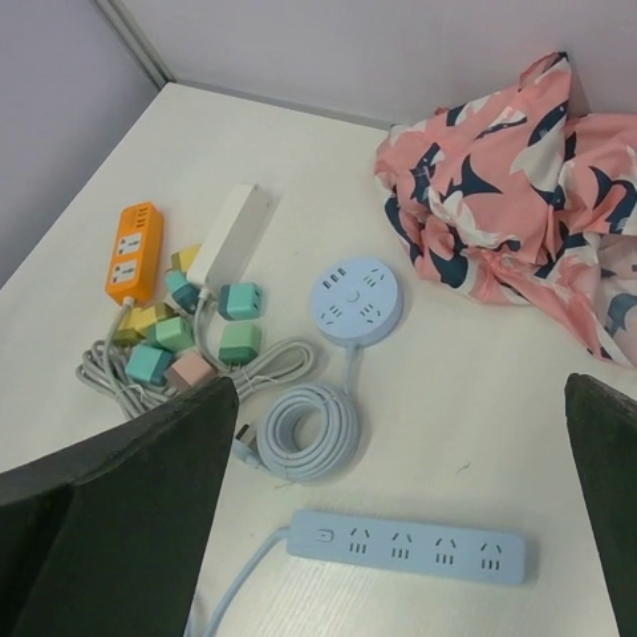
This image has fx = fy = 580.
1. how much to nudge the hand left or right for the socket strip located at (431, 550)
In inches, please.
right by 1.1
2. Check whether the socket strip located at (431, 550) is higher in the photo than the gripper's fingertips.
no
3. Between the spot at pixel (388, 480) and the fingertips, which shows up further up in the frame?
the fingertips
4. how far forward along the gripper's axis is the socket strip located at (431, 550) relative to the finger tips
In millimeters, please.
89
